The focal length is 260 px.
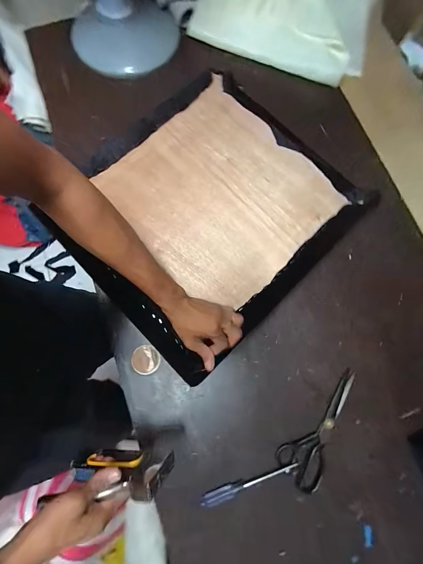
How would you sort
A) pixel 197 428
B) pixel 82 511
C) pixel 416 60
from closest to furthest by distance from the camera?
pixel 82 511, pixel 197 428, pixel 416 60

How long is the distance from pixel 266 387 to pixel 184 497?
25.8cm

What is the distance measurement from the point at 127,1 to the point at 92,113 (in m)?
0.38

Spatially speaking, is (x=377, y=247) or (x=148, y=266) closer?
(x=148, y=266)

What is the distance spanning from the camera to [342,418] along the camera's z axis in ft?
1.76

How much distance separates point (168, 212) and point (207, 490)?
563mm

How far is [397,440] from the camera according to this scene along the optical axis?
0.53m

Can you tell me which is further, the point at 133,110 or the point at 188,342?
the point at 133,110

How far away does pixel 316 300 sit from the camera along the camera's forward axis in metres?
0.58

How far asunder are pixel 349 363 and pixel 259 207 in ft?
1.31

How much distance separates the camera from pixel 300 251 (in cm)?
56.4

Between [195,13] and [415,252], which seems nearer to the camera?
[415,252]

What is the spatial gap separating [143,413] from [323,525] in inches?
16.25

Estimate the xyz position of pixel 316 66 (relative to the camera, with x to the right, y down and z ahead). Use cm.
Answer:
(31.3, -64.5, 77.1)

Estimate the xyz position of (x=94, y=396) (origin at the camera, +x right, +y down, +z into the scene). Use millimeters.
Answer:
(-281, 274, 618)

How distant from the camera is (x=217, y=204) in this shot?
56.9 cm

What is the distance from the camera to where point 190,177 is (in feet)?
1.91

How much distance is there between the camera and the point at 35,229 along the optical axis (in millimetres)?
1379

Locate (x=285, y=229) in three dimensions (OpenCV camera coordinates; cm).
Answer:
(16.3, -11.7, 57.0)

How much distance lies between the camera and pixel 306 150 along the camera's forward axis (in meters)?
0.60

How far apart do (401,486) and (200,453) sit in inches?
15.65

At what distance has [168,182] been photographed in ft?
1.90

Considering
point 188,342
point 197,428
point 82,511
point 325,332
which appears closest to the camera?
point 82,511
